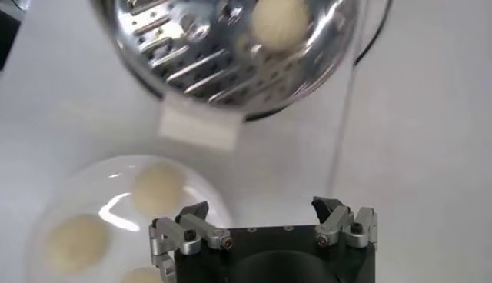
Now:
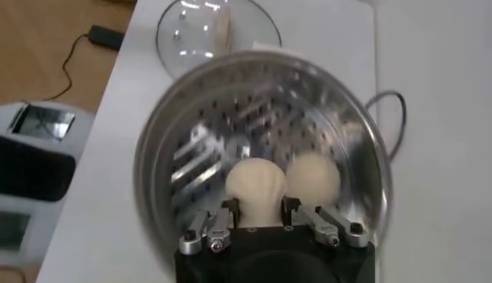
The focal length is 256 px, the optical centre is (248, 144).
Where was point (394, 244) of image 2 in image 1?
[378, 116]
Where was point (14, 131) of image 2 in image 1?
out of view
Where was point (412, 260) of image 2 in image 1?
[392, 132]
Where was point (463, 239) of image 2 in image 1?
[445, 120]
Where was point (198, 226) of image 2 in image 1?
on the gripper
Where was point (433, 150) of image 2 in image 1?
[437, 29]
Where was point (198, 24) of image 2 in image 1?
out of view
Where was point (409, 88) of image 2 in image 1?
out of view
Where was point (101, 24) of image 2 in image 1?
out of view
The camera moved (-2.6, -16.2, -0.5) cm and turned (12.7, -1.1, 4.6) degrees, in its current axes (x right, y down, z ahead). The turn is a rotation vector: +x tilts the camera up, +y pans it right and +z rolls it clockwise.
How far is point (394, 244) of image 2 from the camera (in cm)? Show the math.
In image 1: (378, 116)
Lens distortion: small
With the camera's turn undone = (378, 116) rotated by (-12.7, 1.1, -4.6) degrees = (383, 162)
Disparity in y = 162 − 244 = -82 px
Pixels from centre = 162 − 144 = 18 px
Depth = (focal length × move down − pixels from centre × move ahead) / disparity = (256 × (-16.2) − 18 × (-0.5)) / (-82) = (-4147.2 − (-9)) / (-82) = -4138.2 / (-82) = 50.5 cm
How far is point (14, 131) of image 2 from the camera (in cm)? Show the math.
In image 1: out of view, so can't triangulate
Depth by eye ≈ 95.0 cm
